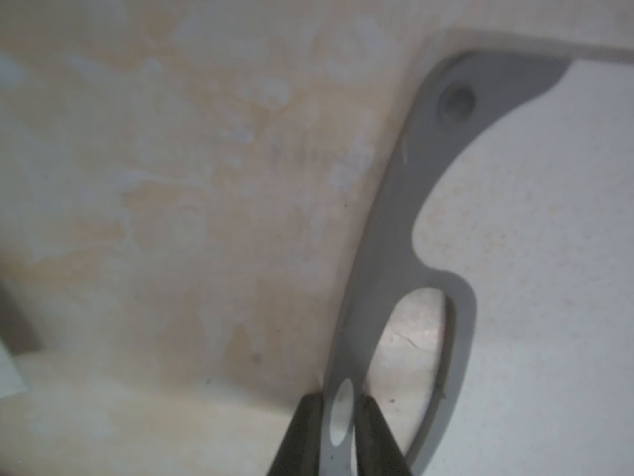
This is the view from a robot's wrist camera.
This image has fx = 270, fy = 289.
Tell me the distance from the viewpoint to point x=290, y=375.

Somewhere near 8.2 cm.

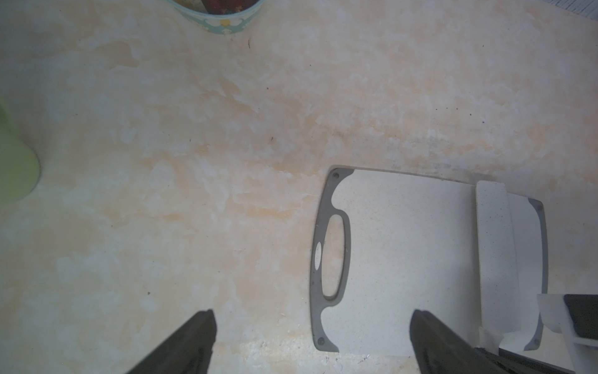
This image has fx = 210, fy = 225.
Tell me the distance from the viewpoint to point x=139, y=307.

Somewhere near 20.4 cm.

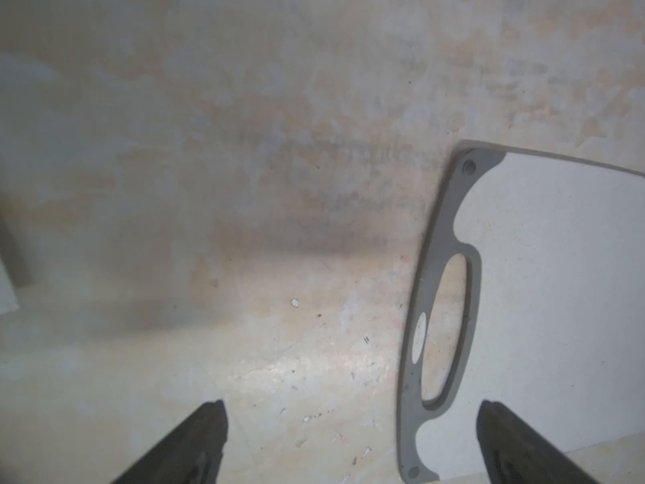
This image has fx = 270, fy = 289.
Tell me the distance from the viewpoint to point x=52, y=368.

Somewhere near 11.1 cm.

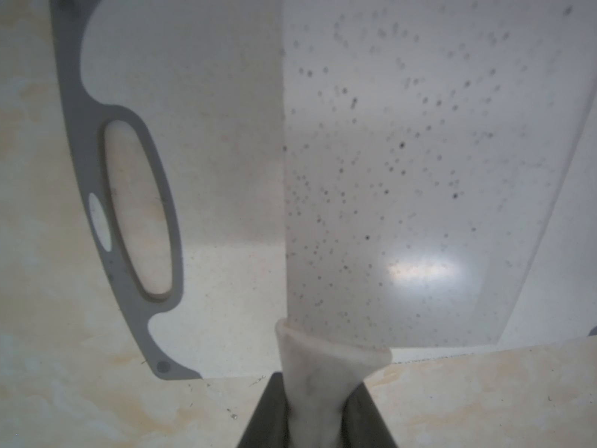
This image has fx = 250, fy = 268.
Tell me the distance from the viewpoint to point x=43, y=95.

Somewhere near 12.2 cm.

